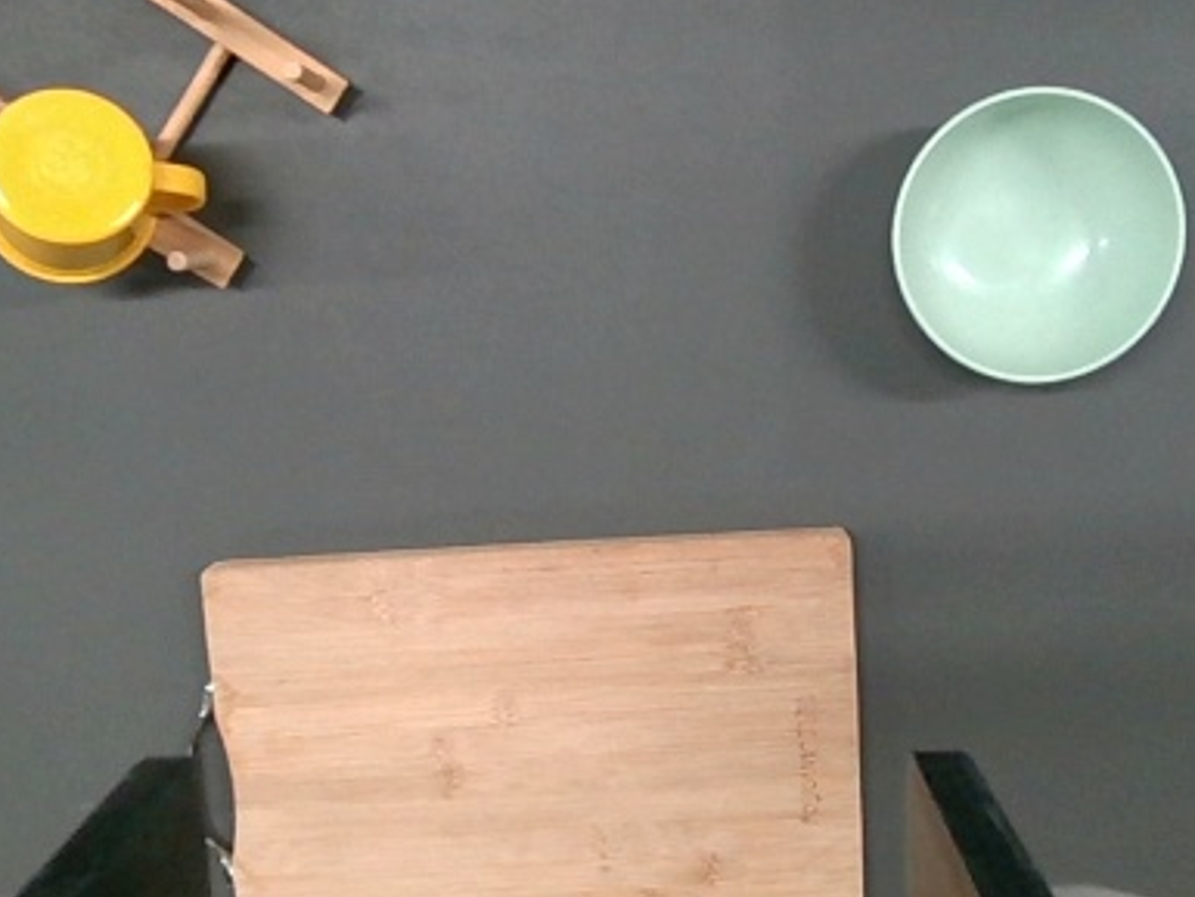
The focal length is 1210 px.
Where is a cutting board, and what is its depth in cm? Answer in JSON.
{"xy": [526, 765], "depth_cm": 62.2}
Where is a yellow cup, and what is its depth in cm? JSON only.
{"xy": [72, 193], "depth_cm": 49.7}
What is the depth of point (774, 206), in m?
0.604
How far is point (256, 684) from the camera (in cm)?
61.8
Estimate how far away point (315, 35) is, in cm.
59.5
